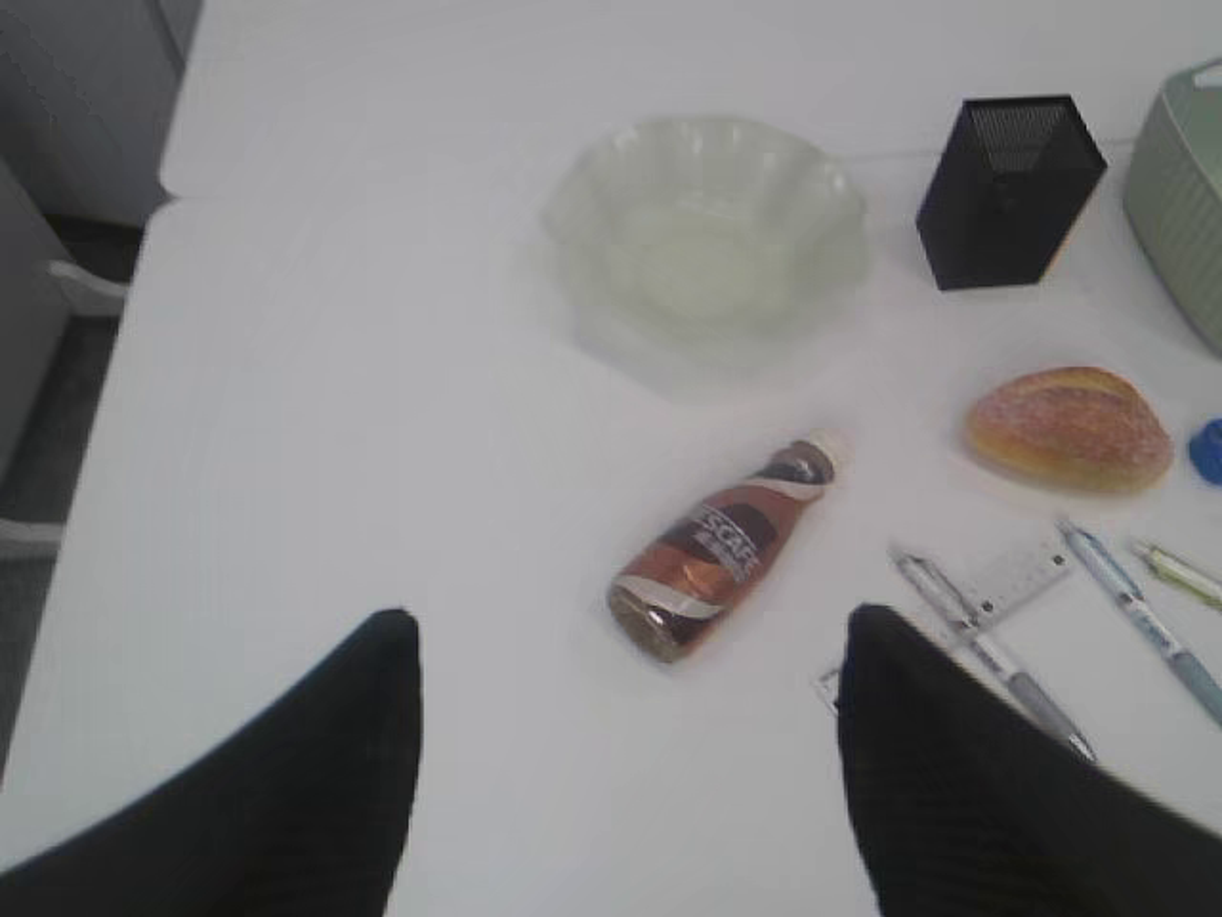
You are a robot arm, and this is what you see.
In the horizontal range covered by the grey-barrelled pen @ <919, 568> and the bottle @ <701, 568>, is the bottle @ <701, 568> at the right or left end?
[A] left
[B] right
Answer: [A] left
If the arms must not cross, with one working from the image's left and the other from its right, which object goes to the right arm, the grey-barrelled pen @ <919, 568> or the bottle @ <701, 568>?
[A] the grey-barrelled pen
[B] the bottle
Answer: [A] the grey-barrelled pen
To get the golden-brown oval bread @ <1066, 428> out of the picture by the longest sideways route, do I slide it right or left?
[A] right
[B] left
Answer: [B] left
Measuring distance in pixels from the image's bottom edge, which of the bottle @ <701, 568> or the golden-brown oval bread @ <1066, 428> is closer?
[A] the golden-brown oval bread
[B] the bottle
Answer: [B] the bottle
